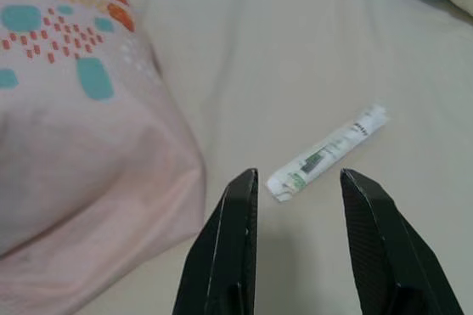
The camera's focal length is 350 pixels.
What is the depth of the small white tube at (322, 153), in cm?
37.0
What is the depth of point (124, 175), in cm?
29.9
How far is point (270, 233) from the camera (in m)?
0.32
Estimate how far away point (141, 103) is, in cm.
29.2
